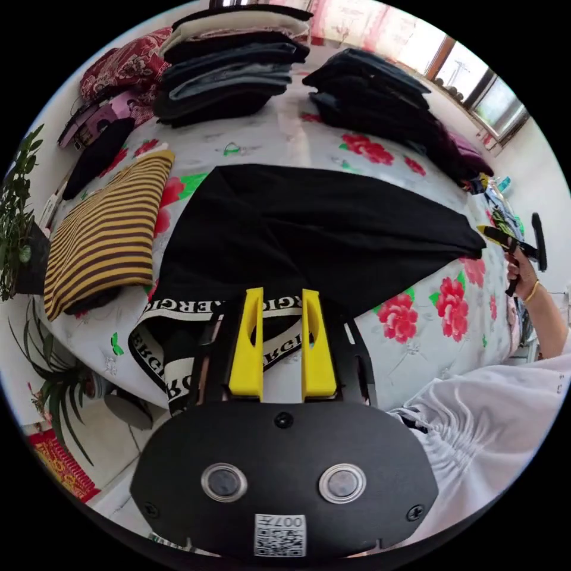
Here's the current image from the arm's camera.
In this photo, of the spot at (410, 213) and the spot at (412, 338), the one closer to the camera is the spot at (412, 338).
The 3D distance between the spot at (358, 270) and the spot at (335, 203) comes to 5.0 inches.
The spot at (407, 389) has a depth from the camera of 9.1 inches.
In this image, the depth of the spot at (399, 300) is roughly 10.4 inches.
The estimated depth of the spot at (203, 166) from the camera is 11.3 inches.
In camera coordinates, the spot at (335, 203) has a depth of 10.6 inches.
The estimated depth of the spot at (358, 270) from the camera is 10.1 inches.
